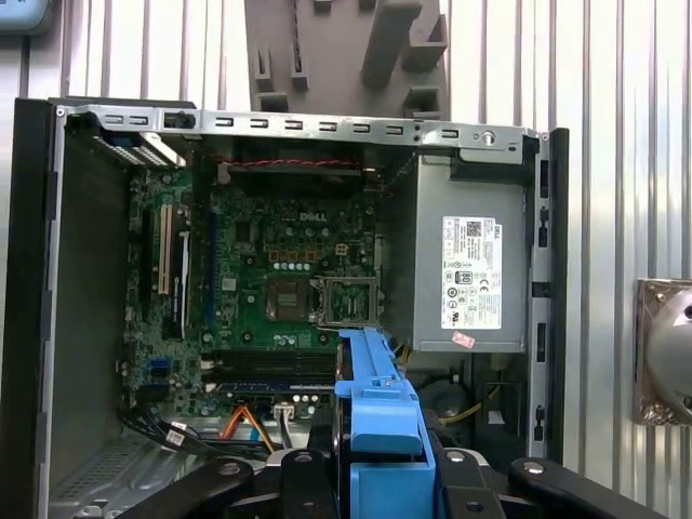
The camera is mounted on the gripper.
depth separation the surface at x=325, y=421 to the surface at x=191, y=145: 7 inches
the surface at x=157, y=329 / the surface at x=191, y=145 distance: 8 inches
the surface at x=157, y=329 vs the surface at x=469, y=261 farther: the surface at x=157, y=329
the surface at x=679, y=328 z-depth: 17 inches
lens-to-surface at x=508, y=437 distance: 13 inches
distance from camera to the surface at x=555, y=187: 11 inches
